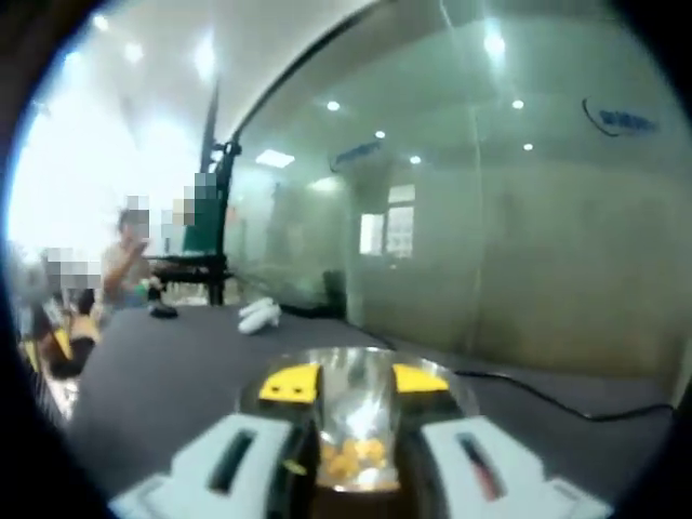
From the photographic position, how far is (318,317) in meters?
0.708

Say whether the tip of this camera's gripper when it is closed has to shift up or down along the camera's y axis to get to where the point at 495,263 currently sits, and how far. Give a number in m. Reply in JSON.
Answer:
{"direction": "up", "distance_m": 0.052}

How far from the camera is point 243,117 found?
183.9 cm

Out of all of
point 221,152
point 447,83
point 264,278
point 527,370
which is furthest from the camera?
point 264,278

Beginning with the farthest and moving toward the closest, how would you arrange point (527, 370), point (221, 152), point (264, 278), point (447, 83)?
point (264, 278) > point (221, 152) > point (447, 83) > point (527, 370)

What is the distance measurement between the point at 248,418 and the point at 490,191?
0.533 metres

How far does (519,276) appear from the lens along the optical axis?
37.8 centimetres

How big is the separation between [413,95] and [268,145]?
1.078m

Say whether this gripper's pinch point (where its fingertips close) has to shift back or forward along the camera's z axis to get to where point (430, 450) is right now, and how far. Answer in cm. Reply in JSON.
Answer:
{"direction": "back", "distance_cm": 8.2}

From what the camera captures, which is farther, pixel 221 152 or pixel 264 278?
pixel 264 278

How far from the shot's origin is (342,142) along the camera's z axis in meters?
0.754

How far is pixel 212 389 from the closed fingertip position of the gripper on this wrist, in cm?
28.8

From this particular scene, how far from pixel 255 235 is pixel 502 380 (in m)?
1.420

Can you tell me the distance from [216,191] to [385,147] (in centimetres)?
70.9

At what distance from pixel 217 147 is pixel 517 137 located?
1.086 m

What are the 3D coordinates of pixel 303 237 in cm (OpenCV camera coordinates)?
(-21.9, -10.2, 92.7)

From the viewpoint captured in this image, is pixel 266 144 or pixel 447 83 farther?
pixel 266 144

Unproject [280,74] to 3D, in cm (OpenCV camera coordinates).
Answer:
(-62.0, -154.4, 131.3)

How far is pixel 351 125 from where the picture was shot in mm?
718

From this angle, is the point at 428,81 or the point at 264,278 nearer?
the point at 428,81

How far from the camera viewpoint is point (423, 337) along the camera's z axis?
0.545 metres

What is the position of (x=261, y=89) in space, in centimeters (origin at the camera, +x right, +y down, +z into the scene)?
(-87.2, -158.7, 150.3)

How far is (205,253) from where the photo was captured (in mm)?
794

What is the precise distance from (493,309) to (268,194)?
123.1 cm

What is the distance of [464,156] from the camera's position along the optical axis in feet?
1.493

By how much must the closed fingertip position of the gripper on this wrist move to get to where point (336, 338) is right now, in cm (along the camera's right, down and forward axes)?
(-5.8, 13.5, 40.9)

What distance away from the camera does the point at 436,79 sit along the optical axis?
1.579 ft
